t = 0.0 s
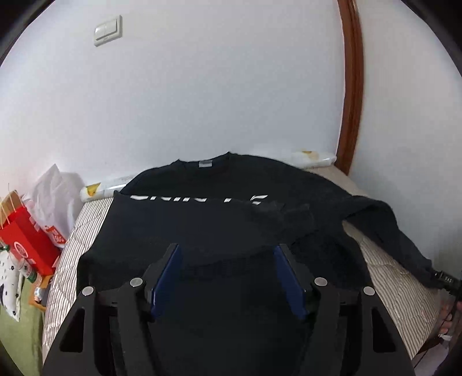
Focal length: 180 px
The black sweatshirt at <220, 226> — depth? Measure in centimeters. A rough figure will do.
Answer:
approximately 36 cm
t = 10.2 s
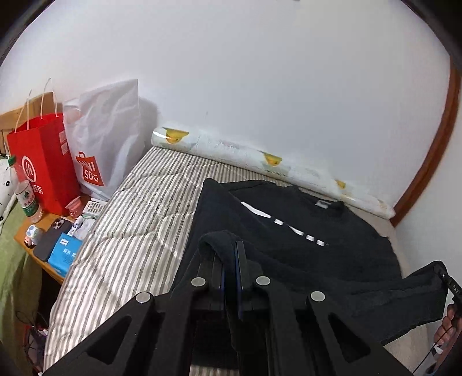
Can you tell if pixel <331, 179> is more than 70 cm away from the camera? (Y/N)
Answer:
N
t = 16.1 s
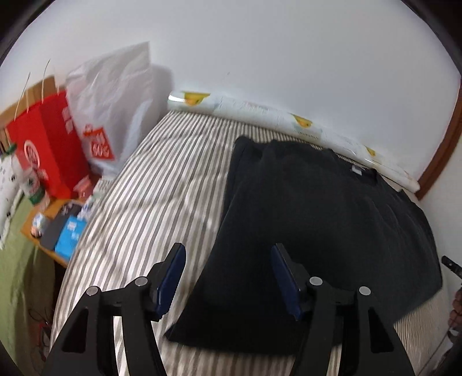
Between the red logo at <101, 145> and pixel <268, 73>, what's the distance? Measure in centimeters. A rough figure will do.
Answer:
approximately 40 cm
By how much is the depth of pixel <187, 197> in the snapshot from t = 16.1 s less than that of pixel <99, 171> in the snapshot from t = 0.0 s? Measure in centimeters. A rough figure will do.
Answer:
26 cm
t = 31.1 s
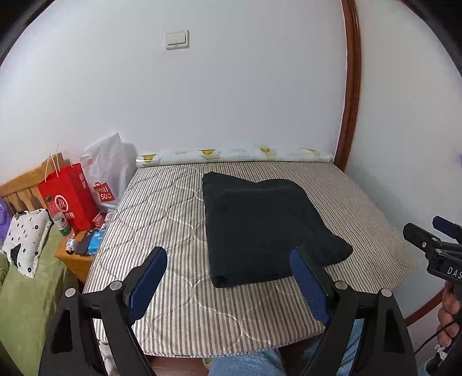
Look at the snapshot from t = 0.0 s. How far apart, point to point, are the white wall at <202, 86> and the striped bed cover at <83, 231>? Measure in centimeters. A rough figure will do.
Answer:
approximately 50 cm
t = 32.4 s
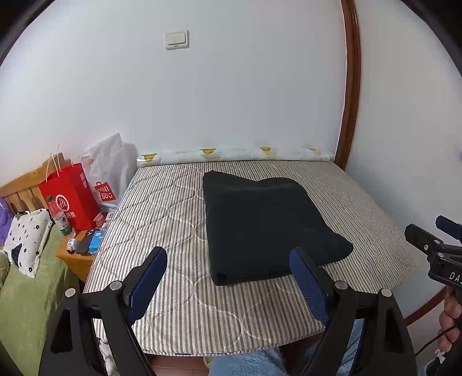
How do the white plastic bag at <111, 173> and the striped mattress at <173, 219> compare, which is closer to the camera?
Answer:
the striped mattress
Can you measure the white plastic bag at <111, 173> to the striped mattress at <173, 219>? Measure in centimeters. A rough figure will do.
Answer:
approximately 39 cm
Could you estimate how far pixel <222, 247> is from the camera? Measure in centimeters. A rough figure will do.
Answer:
approximately 28 cm
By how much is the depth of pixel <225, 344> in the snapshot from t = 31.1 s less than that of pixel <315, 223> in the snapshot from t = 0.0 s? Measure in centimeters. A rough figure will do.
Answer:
14 cm
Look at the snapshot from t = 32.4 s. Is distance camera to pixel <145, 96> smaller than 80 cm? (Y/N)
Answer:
Y
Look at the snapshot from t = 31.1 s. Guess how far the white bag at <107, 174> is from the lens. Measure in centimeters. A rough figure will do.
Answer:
approximately 57 cm
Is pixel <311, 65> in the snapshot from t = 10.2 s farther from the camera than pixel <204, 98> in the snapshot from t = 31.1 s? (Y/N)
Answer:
N
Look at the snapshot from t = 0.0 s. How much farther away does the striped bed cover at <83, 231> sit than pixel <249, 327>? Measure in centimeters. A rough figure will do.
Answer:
approximately 15 cm
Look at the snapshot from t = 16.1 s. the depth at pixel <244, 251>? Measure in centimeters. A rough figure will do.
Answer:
approximately 15 cm
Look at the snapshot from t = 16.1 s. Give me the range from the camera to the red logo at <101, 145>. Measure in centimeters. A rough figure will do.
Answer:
approximately 31 cm
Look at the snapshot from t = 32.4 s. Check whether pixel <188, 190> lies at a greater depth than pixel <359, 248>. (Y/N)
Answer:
Y
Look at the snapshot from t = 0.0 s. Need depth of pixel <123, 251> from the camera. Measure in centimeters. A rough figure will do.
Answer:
approximately 30 cm
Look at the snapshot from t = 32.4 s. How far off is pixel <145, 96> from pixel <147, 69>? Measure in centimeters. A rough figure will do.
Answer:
approximately 11 cm
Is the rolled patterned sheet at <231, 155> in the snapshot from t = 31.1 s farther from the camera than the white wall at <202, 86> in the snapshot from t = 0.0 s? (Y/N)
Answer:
Y
